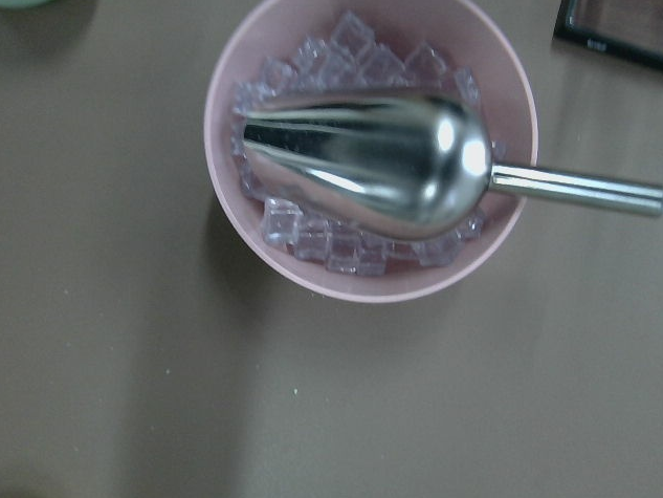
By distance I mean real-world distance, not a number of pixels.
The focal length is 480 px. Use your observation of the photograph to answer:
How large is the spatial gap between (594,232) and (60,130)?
42.8 centimetres

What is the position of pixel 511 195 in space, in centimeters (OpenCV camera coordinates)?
(10.6, -3.1, 28.4)

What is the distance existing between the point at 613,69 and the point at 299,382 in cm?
35.9

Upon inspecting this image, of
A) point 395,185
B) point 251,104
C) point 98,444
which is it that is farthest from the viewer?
point 98,444

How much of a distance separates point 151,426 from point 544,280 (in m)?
0.325

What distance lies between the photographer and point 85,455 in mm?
362

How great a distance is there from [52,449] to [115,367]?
0.247 ft

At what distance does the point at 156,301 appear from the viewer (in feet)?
1.214

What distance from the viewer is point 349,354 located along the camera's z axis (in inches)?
14.79

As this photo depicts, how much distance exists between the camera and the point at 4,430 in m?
0.360

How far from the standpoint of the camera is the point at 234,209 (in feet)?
0.953

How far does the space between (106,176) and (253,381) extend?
194 millimetres

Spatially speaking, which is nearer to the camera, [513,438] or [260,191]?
[260,191]

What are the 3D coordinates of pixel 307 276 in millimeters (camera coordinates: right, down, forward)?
(-15, 17, 297)

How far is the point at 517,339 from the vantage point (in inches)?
15.07

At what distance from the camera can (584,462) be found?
0.380 metres

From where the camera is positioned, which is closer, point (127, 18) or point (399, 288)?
point (399, 288)

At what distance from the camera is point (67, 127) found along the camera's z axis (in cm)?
37.3

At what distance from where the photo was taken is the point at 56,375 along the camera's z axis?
364mm

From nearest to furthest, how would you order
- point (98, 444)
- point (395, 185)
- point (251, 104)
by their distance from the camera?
point (395, 185)
point (251, 104)
point (98, 444)

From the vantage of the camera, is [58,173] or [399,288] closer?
[399,288]

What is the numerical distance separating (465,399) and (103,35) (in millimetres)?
402

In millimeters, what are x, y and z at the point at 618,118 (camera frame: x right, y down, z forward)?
(235, -107, 395)
